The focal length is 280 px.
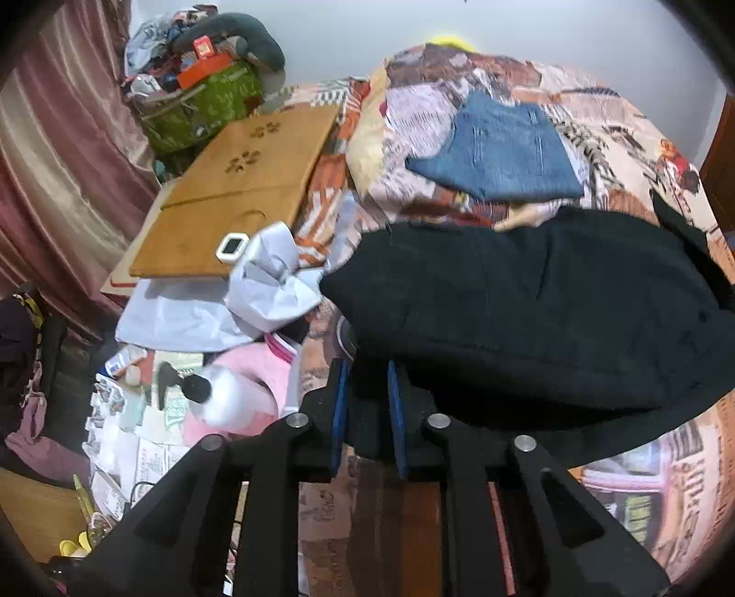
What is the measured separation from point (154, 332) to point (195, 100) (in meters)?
1.118

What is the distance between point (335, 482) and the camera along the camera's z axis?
0.490 ft

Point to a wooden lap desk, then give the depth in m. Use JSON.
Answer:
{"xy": [239, 193], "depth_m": 0.420}

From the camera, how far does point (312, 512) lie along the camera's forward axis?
0.139 meters

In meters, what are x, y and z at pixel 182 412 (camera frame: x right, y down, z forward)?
(-0.283, 0.176, 0.333)

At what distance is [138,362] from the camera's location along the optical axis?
1.288 ft

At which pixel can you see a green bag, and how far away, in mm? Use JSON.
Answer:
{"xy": [207, 106], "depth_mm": 899}

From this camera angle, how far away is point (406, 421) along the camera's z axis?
7.6cm

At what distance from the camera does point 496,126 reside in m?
0.393

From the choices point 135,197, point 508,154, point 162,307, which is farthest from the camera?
point 135,197

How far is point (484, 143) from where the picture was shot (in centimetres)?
38.2

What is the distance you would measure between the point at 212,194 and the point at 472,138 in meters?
0.462

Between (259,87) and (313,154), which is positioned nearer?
(313,154)

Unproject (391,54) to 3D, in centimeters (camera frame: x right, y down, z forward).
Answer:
(11.3, -121.3, 103.0)

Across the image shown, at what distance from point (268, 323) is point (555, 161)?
0.457 metres

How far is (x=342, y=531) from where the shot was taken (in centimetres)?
12.5

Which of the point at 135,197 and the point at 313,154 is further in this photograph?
the point at 135,197

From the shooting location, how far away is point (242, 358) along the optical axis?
0.336 meters

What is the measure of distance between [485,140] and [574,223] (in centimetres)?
25.6
